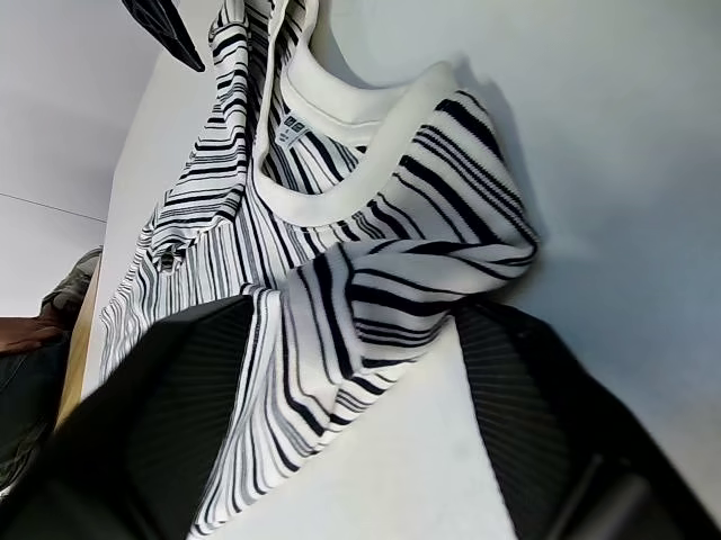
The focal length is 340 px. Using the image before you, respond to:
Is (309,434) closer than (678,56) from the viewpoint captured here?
No

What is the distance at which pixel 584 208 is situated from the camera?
88mm

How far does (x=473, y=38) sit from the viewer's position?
0.403 ft

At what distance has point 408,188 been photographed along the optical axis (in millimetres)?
117

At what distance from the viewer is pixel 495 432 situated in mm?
74

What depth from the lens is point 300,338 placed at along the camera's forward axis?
111 millimetres

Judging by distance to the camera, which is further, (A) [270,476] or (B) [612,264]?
(A) [270,476]

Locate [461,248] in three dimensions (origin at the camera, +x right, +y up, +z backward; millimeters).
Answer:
(28, 11, -95)

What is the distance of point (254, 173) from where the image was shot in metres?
0.197

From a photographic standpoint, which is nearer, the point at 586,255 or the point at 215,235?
the point at 586,255

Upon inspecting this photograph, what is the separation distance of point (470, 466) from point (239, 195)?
0.208 metres

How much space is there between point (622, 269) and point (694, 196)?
0.80 inches

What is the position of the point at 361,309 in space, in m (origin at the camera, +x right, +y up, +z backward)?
(0.000, -0.006, -0.096)

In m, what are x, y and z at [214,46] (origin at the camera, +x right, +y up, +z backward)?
(-0.120, 0.197, -0.277)

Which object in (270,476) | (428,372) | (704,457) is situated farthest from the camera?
(270,476)

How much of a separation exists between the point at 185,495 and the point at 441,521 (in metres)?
0.076

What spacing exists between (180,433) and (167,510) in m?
0.012

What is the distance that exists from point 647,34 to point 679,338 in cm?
7.7

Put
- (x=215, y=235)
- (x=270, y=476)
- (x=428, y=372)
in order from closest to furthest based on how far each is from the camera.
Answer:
(x=428, y=372) → (x=270, y=476) → (x=215, y=235)

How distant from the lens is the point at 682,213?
7.5cm

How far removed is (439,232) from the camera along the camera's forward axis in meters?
0.107

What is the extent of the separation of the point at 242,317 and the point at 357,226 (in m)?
0.064

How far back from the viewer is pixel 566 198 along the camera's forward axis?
0.092 m
